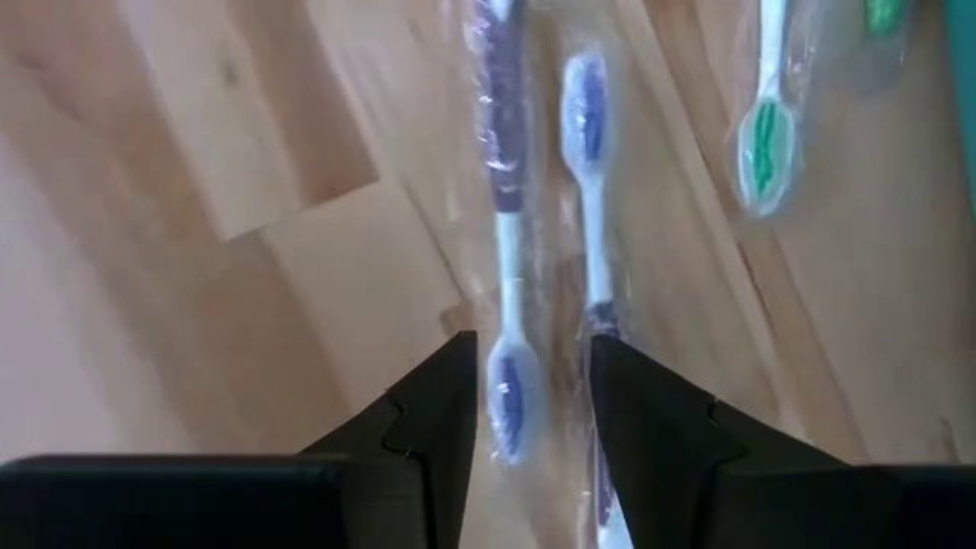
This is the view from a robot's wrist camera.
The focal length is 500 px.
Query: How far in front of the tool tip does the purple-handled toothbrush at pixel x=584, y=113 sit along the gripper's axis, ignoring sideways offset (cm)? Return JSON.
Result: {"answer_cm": 5.4}
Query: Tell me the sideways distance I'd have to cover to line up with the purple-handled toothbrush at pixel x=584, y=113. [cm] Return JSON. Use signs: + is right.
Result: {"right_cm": 1.7}
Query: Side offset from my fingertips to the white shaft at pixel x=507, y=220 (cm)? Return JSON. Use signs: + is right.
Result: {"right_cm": -0.6}
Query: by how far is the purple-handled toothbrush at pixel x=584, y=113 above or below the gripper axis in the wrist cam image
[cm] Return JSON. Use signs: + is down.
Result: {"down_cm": -5.2}
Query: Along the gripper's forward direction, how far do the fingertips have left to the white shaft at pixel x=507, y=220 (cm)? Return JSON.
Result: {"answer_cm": 4.5}
